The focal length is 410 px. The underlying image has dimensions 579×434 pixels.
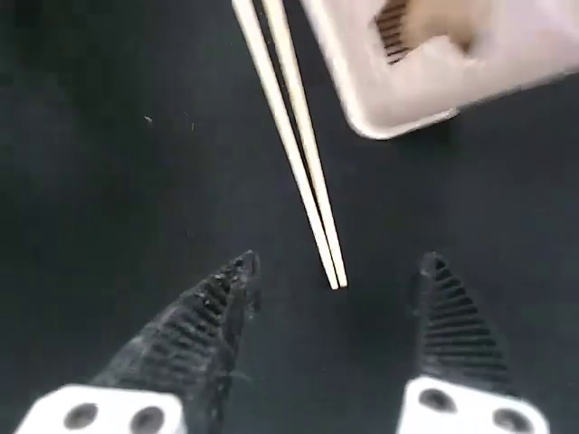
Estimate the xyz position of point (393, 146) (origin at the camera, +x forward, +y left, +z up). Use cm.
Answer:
(23.8, -6.3, 3.7)

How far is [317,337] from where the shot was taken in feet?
0.80

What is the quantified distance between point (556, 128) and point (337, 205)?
0.14 m

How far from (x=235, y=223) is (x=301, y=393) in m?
0.11

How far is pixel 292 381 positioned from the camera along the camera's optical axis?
242mm

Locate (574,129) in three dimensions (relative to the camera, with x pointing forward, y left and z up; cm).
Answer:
(25.2, -17.7, 5.0)

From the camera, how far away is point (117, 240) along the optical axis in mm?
220

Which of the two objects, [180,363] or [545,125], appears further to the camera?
[545,125]

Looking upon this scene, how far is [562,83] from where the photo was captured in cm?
24.5

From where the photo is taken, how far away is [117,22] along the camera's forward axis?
212 mm

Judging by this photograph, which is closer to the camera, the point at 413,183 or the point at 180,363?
the point at 180,363

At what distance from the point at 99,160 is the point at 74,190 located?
0.02 m

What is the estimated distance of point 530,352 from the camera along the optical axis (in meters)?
0.26

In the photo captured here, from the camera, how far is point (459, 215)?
24.6 cm

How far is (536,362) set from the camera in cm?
26.1

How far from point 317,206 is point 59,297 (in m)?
0.15

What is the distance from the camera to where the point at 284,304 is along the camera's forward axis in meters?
0.24

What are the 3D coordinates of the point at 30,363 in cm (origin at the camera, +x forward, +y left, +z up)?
(21.7, 13.4, -8.1)

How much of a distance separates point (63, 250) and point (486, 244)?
0.787 feet

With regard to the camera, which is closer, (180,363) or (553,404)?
(180,363)

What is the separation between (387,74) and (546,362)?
0.21 meters
